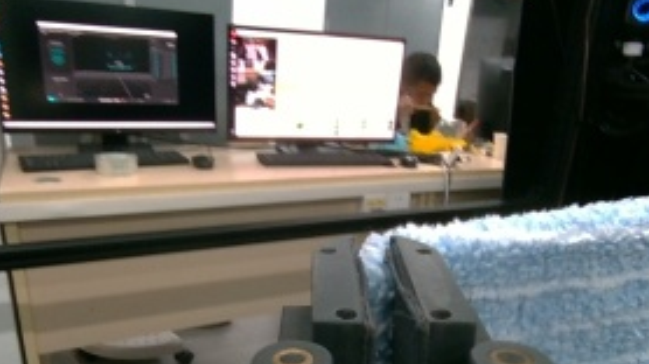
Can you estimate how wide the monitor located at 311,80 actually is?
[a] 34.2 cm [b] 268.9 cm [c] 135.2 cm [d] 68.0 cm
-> [a]
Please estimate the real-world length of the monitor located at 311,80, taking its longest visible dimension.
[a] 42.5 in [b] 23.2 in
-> [b]
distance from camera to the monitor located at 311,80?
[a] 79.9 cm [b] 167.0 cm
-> [b]
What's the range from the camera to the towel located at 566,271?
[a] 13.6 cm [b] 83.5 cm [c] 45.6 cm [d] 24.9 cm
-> [a]
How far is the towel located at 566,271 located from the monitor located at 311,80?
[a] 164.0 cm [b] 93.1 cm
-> [a]
